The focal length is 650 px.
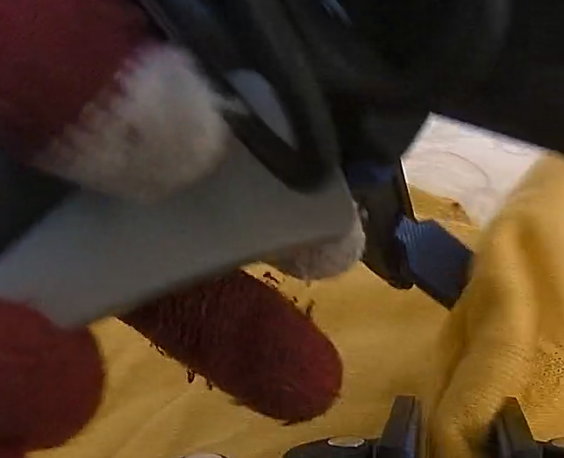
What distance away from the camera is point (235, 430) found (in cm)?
20.5

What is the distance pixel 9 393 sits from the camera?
73 mm

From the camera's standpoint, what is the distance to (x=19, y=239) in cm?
7.6

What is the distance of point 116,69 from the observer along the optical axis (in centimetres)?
7.1

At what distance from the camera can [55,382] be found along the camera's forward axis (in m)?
0.077

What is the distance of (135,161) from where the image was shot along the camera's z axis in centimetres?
7.4

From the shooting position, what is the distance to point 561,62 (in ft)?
0.249

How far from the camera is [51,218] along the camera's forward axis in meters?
0.078
